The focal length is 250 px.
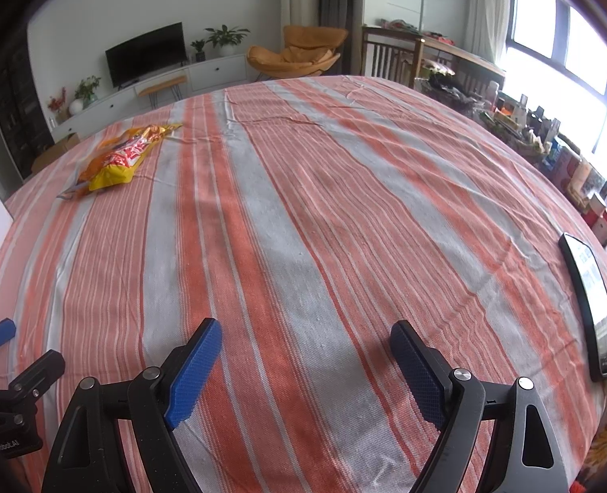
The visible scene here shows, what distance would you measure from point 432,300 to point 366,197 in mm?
97

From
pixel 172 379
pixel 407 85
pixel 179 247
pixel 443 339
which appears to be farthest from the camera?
pixel 407 85

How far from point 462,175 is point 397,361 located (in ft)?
0.720

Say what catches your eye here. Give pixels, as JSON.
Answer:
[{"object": "black phone", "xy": [593, 304]}]

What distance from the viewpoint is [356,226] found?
0.171 m

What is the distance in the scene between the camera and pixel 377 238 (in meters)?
0.164

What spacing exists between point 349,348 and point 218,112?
0.380 m

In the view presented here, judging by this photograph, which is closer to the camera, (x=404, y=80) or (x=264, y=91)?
(x=264, y=91)

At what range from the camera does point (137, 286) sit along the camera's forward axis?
0.460ft

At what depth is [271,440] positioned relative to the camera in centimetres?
8.7

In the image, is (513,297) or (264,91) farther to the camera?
(264,91)

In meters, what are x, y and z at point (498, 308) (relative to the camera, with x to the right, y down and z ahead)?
(0.130, 0.040, 0.124)

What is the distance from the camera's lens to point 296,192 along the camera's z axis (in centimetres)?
19.6

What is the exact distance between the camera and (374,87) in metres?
0.443

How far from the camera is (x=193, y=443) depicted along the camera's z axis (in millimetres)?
82

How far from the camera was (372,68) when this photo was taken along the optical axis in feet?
5.866

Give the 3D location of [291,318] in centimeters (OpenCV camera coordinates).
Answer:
(-0.7, 3.8, 12.8)

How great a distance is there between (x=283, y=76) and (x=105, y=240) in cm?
177.6
